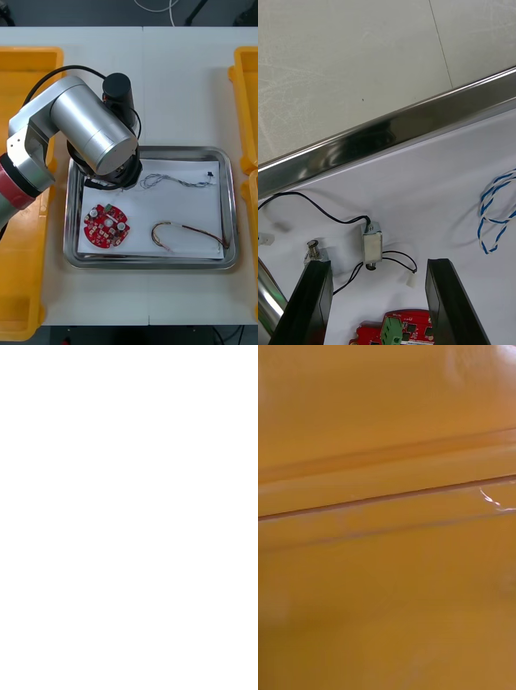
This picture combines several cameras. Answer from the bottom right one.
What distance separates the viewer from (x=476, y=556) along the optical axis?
24.2 cm

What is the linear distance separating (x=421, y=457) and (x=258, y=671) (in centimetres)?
21.0

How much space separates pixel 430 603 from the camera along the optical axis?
250 millimetres

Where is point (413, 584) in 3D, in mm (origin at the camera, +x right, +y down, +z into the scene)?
(19, 48, 247)

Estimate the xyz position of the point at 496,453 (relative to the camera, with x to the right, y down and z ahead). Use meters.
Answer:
(0.051, -0.030, 0.163)

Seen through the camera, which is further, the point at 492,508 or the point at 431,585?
the point at 431,585

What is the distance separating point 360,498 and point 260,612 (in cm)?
13.9

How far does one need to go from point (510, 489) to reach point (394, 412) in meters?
0.094

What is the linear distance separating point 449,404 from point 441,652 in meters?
0.177

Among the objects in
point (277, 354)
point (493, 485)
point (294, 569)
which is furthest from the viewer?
point (294, 569)

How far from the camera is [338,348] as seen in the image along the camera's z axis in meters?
0.214

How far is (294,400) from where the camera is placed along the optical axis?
0.723 feet

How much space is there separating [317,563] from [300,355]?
132mm

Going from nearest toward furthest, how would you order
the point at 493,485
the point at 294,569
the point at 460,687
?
the point at 493,485 < the point at 294,569 < the point at 460,687

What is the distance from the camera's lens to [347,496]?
16.8cm

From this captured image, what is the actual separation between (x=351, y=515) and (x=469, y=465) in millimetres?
61

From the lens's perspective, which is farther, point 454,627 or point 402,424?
point 454,627

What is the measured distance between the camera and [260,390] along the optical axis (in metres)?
0.219

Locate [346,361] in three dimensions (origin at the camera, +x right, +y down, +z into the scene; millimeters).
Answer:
(-24, -93, 215)

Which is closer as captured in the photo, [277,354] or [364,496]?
[364,496]

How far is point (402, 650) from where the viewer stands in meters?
0.258

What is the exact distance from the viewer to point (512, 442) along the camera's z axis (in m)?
0.165

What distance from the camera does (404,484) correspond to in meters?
0.167
